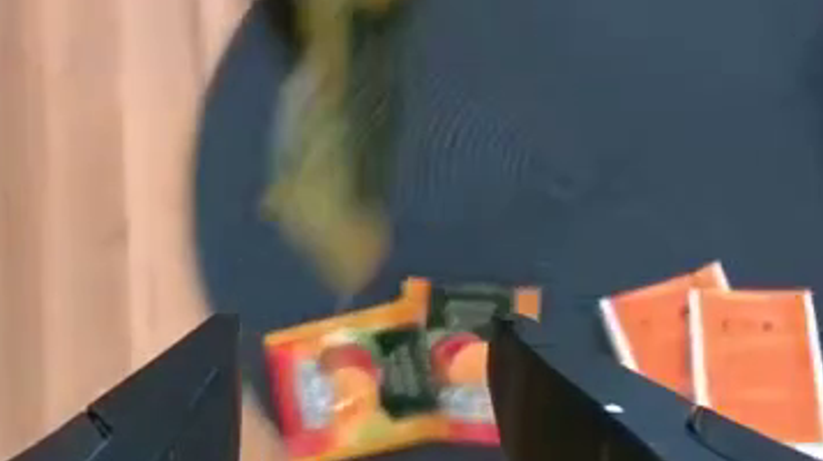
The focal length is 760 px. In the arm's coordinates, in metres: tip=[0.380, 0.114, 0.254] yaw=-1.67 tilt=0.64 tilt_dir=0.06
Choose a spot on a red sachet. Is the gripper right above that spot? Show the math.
Red sachet: at (381, 376)
Where the gripper would land: (399, 412)
Offset right in the picture: about -0.008 m
Offset up in the picture: about 0.016 m
Picture right, in the arm's axes = (cos(yaw), sin(yaw)) = (cos(-1.67), sin(-1.67)) = (-0.099, -0.995)
Picture up, in the arm's axes = (-sin(yaw), cos(yaw)) = (0.995, -0.099)
Move = offset right * picture right + offset up * picture up = -0.008 * (-0.099, -0.995) + 0.016 * (0.995, -0.099) = (0.017, 0.006) m
Goal = tip + move = (0.380, 0.114) + (0.017, 0.006) = (0.397, 0.120) m
Distance to move = sqrt(0.017^2 + 0.006^2) = 0.018 m
Lined up (within 0.02 m)? 0.018 < 0.02, so yes
